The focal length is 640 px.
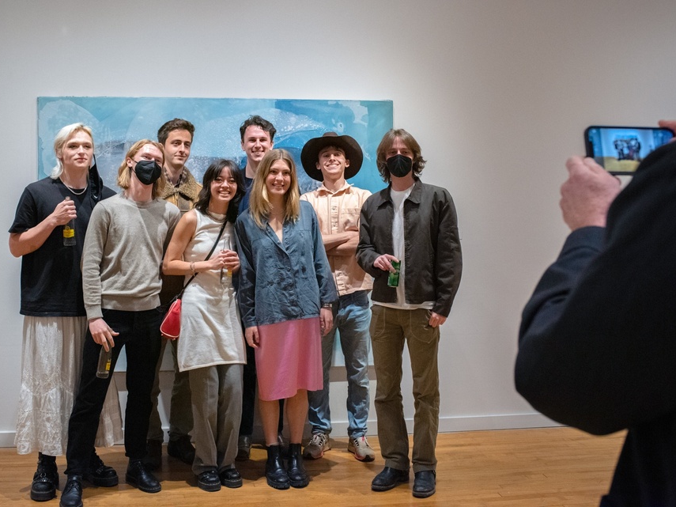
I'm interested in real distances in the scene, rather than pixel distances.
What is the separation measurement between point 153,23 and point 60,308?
6.66 ft

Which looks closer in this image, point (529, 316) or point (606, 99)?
point (529, 316)

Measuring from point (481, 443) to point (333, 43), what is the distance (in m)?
2.73

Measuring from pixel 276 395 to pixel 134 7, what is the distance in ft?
8.67

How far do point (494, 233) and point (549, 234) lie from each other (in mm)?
397

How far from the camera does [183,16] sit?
162 inches

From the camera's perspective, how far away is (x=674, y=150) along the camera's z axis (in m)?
0.63

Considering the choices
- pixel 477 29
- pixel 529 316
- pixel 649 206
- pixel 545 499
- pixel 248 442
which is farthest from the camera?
pixel 477 29

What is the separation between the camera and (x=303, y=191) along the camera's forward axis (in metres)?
4.10

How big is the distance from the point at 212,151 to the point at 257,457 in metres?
1.89

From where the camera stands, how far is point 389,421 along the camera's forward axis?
10.6 ft

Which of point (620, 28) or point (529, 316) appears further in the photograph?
point (620, 28)

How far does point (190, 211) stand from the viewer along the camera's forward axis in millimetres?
3317

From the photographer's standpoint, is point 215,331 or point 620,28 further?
point 620,28

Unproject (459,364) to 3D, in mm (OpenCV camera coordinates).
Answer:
(812, 739, 4309)

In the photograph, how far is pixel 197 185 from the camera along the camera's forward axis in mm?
3905

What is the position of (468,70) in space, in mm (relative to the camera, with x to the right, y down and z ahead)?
(882, -1236, 4369)

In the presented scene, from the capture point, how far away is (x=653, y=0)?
4.61 m

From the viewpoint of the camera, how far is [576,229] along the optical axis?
31.9 inches

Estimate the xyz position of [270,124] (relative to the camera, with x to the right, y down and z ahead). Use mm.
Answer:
(-405, -776, 3863)

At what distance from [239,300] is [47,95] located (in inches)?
75.9

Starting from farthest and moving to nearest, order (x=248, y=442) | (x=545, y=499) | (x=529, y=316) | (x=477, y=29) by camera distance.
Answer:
(x=477, y=29), (x=248, y=442), (x=545, y=499), (x=529, y=316)

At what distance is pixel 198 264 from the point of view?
3240 millimetres
